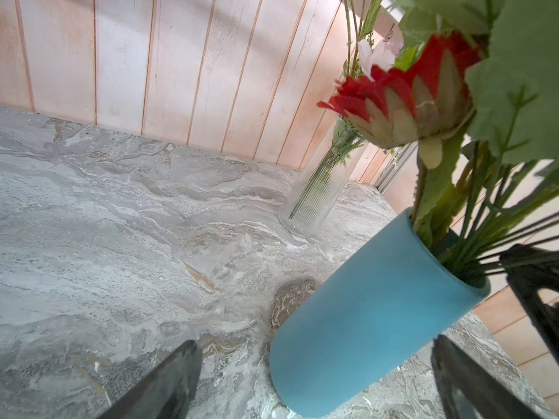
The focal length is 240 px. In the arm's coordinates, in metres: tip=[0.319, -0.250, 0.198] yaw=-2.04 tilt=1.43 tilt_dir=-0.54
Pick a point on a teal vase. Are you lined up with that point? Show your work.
Teal vase: at (367, 308)
Spot straight below the gripper: below the picture
Gap right in the picture ~ 0.063 m
Gap up in the picture ~ 0.057 m
Picture right, in the arm's axes = (cos(yaw), sin(yaw)) = (cos(-2.04), sin(-2.04)) = (-0.452, -0.892)
Picture up, in the arm's axes = (-sin(yaw), cos(yaw)) = (0.892, -0.452)
Move = gap right * picture right + gap up * picture up = 0.063 * (-0.452, -0.892) + 0.057 * (0.892, -0.452) = (0.022, -0.082) m
New position = tip + move = (0.319, -0.250) + (0.022, -0.082) = (0.341, -0.332) m
Distance to move = sqrt(0.022**2 + (-0.082)**2) = 0.085 m
Lined up (within 0.02 m)? 0.085 >= 0.02, so no
